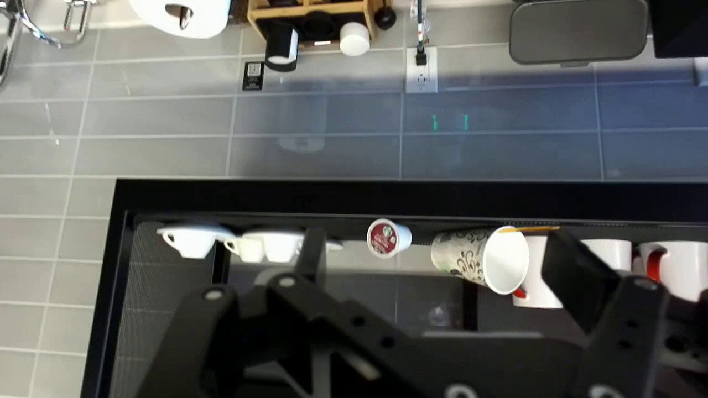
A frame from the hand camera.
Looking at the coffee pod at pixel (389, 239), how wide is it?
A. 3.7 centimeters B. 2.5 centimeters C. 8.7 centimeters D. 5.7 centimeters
D
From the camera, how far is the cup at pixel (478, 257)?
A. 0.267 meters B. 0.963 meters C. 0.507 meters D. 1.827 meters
C
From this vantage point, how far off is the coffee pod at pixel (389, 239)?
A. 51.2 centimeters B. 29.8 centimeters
A
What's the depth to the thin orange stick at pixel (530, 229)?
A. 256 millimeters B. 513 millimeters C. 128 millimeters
B
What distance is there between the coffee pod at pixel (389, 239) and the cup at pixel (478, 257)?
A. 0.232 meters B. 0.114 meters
B
